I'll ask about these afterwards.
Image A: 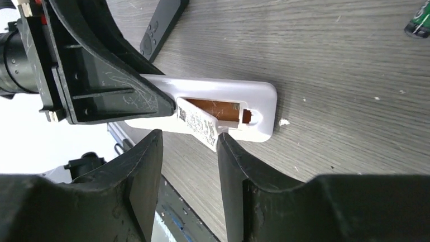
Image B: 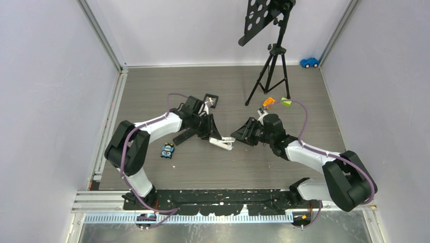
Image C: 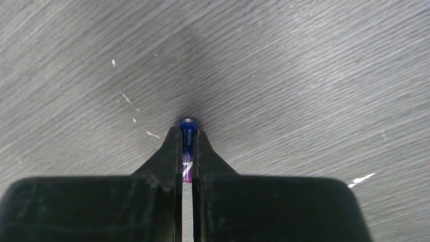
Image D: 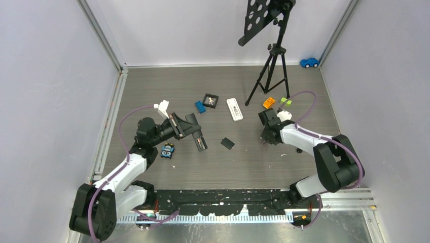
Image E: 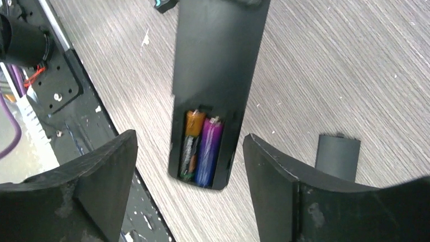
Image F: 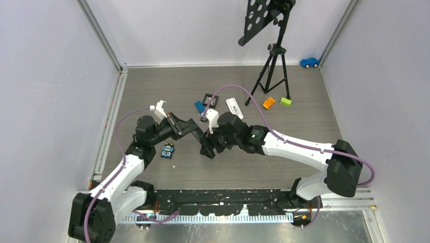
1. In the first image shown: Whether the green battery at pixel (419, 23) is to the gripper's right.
yep
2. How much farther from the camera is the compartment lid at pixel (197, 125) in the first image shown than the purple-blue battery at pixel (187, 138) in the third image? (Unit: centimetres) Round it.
4 cm
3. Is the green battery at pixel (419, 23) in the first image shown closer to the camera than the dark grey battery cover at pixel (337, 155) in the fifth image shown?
yep
